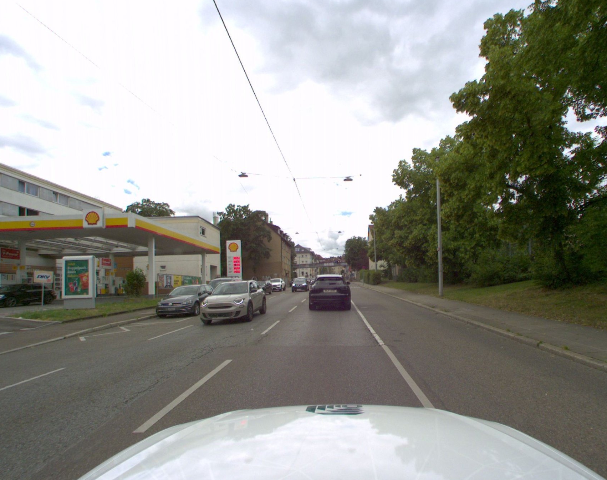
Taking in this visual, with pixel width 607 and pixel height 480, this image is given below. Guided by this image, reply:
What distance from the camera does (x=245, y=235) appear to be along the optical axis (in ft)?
222

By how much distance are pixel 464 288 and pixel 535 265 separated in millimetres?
7052

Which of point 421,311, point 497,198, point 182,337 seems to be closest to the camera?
point 182,337

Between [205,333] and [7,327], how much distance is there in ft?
25.0

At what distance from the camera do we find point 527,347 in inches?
264

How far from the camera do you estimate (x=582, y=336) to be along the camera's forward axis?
22.3ft

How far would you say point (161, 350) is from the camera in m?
7.87

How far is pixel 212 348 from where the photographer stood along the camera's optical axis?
7804 millimetres

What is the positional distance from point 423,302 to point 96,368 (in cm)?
1433

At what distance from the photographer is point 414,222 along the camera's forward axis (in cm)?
2588

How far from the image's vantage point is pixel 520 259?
1973 cm

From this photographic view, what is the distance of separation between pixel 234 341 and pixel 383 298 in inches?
619

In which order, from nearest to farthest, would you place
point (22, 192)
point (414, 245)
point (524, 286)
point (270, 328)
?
1. point (270, 328)
2. point (524, 286)
3. point (414, 245)
4. point (22, 192)

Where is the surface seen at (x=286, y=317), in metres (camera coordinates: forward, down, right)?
(13.24, 2.98, -0.62)

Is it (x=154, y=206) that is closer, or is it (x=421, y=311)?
(x=421, y=311)

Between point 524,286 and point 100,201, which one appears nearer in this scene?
point 524,286

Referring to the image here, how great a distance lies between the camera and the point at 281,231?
78.4 meters

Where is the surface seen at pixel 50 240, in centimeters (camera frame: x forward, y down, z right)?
(2901, 19, -1976)

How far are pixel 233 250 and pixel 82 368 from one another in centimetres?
3631

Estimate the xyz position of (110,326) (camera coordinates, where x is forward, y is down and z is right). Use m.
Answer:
(13.02, 3.18, -7.03)

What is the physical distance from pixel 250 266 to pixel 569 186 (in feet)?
205

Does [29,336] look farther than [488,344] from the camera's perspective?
Yes

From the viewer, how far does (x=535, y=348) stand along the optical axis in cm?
647
